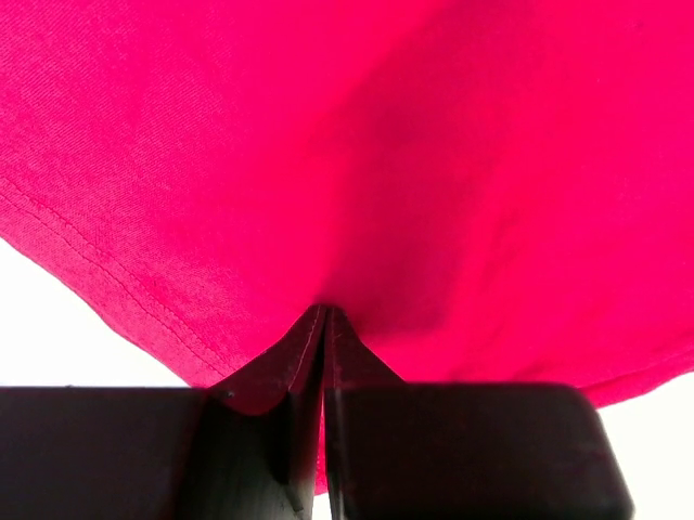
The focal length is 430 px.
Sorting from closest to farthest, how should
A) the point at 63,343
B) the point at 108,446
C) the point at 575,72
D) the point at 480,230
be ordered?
the point at 108,446
the point at 575,72
the point at 480,230
the point at 63,343

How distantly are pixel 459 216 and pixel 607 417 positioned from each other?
0.106 m

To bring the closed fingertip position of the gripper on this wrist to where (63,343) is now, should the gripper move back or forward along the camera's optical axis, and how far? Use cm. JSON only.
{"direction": "forward", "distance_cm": 2.5}

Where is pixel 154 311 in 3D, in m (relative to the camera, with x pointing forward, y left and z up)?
(0.149, 0.066, -0.016)

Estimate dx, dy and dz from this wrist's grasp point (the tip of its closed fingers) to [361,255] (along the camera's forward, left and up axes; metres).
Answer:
(-0.018, -0.011, 0.021)

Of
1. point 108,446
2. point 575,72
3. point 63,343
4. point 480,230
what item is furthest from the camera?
point 63,343

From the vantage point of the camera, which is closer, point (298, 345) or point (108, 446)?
point (108, 446)

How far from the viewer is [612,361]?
143 mm

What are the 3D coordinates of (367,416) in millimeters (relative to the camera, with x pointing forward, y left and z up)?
(34, -2, -12)

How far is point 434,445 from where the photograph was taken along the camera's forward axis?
0.107 ft

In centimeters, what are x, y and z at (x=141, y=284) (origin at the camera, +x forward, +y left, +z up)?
(14.3, 6.8, -0.6)

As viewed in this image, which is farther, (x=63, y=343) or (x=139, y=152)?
(x=63, y=343)

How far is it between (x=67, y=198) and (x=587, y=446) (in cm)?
14.6

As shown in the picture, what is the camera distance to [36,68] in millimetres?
112

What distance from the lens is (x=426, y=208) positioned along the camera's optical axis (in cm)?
12.2

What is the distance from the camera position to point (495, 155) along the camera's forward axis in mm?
115

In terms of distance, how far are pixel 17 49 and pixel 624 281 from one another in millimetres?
185

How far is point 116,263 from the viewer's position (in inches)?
5.46

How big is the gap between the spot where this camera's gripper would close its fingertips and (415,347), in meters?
0.033

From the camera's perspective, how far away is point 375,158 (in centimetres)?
11.5

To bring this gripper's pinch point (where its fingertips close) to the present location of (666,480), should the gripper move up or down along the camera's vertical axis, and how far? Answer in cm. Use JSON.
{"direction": "down", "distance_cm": 7.3}

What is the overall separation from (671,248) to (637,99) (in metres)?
0.048

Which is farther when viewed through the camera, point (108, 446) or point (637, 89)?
point (637, 89)

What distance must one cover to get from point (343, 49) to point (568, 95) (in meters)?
0.058

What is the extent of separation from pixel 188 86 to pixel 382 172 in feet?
0.183

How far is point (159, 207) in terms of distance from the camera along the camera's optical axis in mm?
128

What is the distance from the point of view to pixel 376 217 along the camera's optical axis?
124 mm
